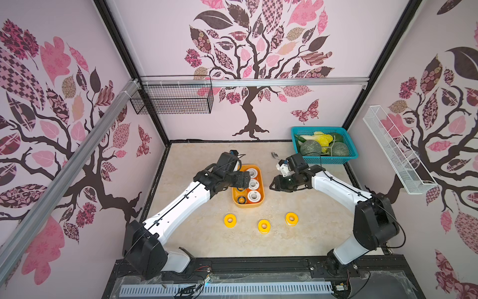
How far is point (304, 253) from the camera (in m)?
0.795
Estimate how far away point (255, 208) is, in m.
0.931
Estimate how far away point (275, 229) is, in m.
0.862
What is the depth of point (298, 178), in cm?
68.0
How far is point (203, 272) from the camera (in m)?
0.740
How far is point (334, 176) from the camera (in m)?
1.059
